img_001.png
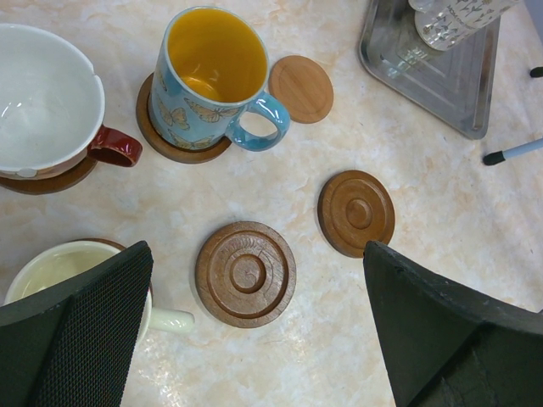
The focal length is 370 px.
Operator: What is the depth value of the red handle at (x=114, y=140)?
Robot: Approximately 28.0 centimeters.
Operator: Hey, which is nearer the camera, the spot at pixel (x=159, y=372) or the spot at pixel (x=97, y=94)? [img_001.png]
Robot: It's the spot at pixel (x=97, y=94).
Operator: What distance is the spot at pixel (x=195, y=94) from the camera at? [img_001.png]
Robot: The spot at pixel (x=195, y=94) sits about 27.0 centimeters away.
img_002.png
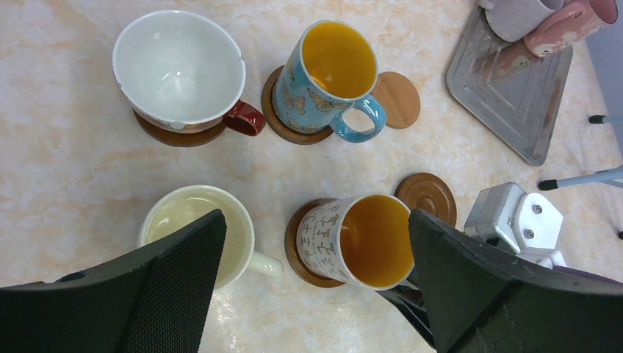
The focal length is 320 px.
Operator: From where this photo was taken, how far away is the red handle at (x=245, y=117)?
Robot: 30.8 centimeters.
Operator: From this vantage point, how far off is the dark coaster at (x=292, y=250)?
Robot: Roughly 37.5 centimeters.
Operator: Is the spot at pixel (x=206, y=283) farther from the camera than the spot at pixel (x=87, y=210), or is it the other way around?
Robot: That's the spot at pixel (x=87, y=210).
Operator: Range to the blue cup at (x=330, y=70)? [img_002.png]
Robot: Approximately 36.6 centimeters.
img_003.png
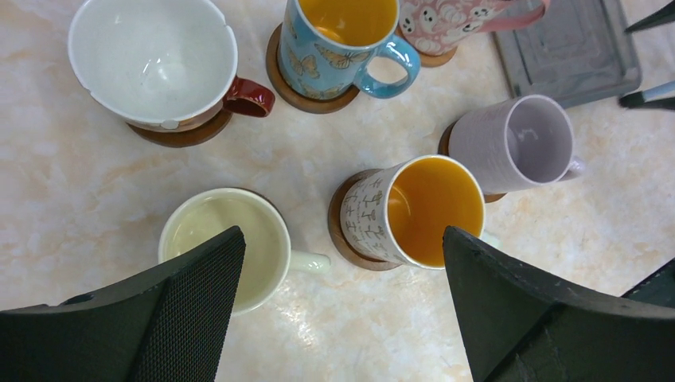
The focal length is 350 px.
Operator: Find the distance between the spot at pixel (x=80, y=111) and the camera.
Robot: I'd say 30.7 centimeters.
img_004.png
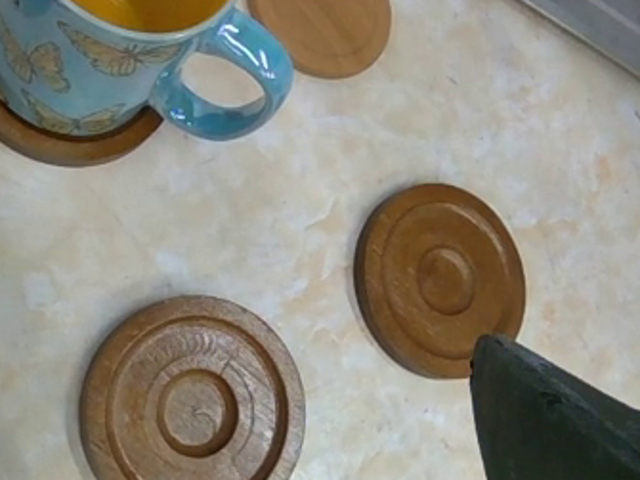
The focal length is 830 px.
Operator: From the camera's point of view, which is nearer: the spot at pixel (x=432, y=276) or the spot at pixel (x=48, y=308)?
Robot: The spot at pixel (x=48, y=308), I think.
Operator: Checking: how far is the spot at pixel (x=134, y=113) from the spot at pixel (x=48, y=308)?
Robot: That's roughly 10.2 centimeters.
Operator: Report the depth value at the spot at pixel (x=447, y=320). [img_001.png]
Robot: Roughly 8.5 centimeters from the viewpoint.
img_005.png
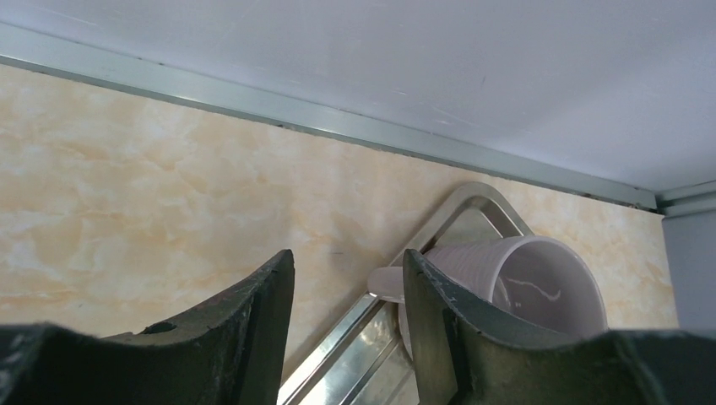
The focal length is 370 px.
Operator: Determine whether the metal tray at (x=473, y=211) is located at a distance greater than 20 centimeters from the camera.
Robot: yes
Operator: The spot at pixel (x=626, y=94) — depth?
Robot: Looks like 26.3 centimeters.
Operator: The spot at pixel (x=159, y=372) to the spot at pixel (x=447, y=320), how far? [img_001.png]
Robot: ~31.6 centimeters
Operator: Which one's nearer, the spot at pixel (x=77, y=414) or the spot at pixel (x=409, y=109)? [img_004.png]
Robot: The spot at pixel (x=77, y=414) is closer.
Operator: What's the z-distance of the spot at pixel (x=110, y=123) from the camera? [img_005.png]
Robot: About 21.3 centimeters from the camera.
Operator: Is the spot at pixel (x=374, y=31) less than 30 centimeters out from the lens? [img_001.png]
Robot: no
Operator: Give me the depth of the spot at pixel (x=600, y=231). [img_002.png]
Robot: Estimated at 62.7 centimeters.
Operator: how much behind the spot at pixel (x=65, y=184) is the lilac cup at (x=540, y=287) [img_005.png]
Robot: Depth difference is 5.0 centimeters.
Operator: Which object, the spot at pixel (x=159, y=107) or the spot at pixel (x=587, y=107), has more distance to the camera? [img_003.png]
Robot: The spot at pixel (x=587, y=107).
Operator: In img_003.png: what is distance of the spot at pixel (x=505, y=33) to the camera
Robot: I'd estimate 46.5 centimeters.
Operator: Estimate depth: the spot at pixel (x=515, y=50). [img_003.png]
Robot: It's about 46.7 centimeters away.
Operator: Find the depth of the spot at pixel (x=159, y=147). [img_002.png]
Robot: That's 34.7 centimeters.
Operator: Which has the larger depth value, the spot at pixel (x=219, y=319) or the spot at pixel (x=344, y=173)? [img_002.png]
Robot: It's the spot at pixel (x=344, y=173).
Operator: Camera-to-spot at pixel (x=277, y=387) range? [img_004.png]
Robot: Depth: 40.4 centimeters.
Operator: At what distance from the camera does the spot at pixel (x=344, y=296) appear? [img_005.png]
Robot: Depth: 24.5 centimeters.
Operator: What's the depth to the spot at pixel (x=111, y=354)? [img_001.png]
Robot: 10.6 centimeters or so.
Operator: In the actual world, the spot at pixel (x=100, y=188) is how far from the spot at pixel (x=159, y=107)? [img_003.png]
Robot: It comes to 9.0 centimeters.
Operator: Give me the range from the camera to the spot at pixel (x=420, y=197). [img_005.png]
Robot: Somewhere near 28.7 centimeters.
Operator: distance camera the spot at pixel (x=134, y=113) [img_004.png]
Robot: Depth: 39.2 centimeters.
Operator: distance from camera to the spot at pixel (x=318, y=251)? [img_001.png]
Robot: About 43.2 centimeters from the camera.
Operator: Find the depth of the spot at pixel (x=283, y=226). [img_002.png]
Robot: 38.4 centimeters or so.
